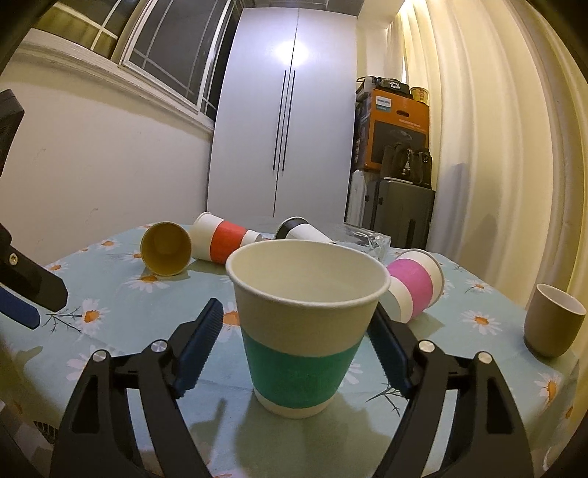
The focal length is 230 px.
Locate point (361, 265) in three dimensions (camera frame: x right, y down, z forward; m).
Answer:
(0.037, 0.011, 0.115)

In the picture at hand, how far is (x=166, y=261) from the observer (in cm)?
27.3

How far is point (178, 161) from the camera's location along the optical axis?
1105mm

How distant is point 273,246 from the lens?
12.3 cm

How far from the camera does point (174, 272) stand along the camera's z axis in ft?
0.868

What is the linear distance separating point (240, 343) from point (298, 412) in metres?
0.082

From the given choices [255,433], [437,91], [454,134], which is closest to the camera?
[255,433]

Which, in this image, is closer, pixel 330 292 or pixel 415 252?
pixel 330 292

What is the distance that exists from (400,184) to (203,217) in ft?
3.353

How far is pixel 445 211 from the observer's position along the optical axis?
93.1 centimetres

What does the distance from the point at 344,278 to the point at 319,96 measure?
64.71 inches

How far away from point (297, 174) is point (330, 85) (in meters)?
0.734

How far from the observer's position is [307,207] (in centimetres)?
156.7

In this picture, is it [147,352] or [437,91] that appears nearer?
[147,352]

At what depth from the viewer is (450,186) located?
89.9cm

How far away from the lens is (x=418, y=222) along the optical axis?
3.482ft

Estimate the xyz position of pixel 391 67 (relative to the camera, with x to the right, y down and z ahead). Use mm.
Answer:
(855, -1503, 1336)
